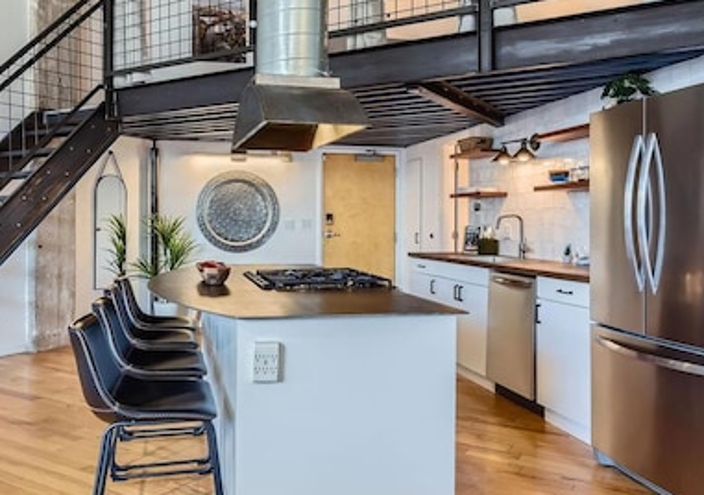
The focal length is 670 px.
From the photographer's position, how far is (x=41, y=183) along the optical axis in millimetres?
4660

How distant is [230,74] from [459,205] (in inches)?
111

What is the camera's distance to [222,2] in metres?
6.40

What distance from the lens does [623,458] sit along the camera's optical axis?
3.14 meters

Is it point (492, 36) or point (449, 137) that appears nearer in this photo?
point (492, 36)

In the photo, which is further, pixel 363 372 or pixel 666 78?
pixel 666 78

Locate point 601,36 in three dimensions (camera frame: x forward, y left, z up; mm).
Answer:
(3447, -1253, 1067)

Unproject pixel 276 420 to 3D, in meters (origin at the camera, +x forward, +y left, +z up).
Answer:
(2.08, 0.24, -0.54)

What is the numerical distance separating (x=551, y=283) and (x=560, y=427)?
0.85m

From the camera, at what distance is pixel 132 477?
3.02 metres

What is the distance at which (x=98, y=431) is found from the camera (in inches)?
147

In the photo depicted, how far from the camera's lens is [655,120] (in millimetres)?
2934

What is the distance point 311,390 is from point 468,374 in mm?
3264

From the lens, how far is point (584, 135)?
460 centimetres

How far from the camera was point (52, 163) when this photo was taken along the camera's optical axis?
4.74m

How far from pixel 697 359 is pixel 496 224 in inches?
123

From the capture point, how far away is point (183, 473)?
3.10 meters

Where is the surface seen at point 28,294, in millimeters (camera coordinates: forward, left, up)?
(5879, 2924, -426)

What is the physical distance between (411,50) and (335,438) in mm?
2612

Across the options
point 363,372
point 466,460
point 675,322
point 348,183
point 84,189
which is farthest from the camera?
point 348,183

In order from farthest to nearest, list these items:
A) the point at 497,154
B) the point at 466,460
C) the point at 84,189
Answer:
the point at 84,189 → the point at 497,154 → the point at 466,460

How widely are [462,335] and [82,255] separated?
377 cm

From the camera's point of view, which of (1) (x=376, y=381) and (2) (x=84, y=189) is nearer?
(1) (x=376, y=381)
